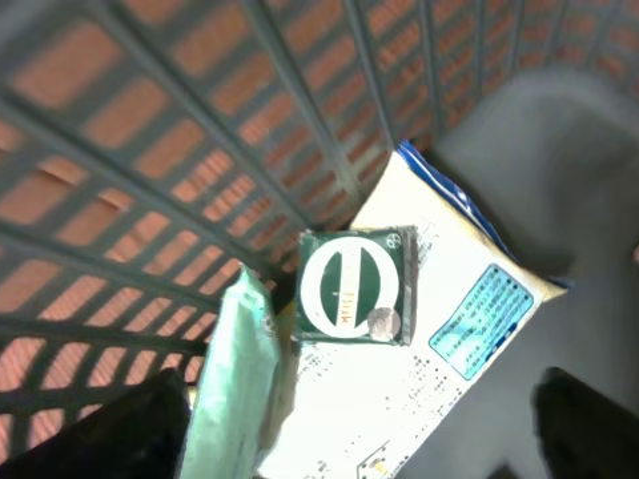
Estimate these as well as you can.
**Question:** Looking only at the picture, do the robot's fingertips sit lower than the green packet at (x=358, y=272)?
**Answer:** Yes.

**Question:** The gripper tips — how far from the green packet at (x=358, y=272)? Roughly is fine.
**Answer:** Approx. 146 millimeters.

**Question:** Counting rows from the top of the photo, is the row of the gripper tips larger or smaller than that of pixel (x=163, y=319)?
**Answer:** The row number is larger for the gripper tips.

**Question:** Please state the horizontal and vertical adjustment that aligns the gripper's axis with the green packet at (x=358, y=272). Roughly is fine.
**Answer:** 1 millimeter to the right; 49 millimeters down.

